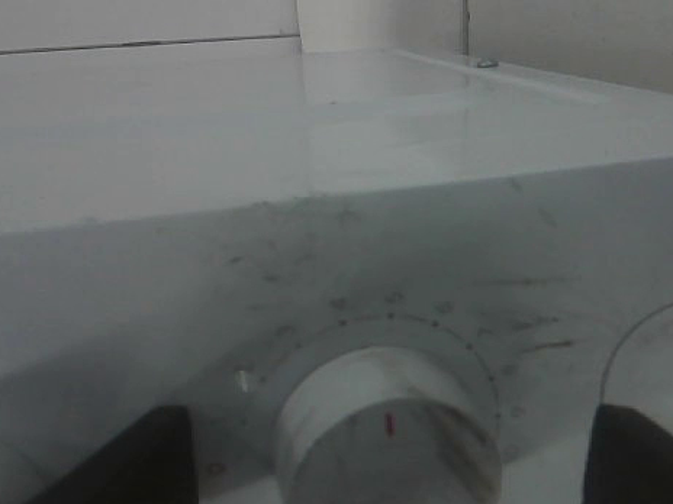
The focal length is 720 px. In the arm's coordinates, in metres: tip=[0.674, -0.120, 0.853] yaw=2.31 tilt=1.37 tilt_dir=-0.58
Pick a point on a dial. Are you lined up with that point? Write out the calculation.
Dial: at (387, 464)
Where the gripper would land if it went straight down: (385, 462)
Offset right in the picture ≈ 0.003 m
Offset up in the picture ≈ 0.004 m
Picture right, in the arm's axes = (cos(yaw), sin(yaw)) = (cos(2.31), sin(2.31)) = (-0.674, 0.739)
Picture up, in the arm's axes = (-sin(yaw), cos(yaw)) = (-0.739, -0.674)
Move = offset right * picture right + offset up * picture up = 0.003 * (-0.674, 0.739) + 0.004 * (-0.739, -0.674) = (-0.005, 0.000) m
Goal = tip + move = (0.674, -0.120) + (-0.005, 0.000) = (0.669, -0.120) m
Length of the move = sqrt((-0.005)^2 + 0.000^2) = 0.005 m
Lined up (within 0.02 m)? 0.005 < 0.02, so yes
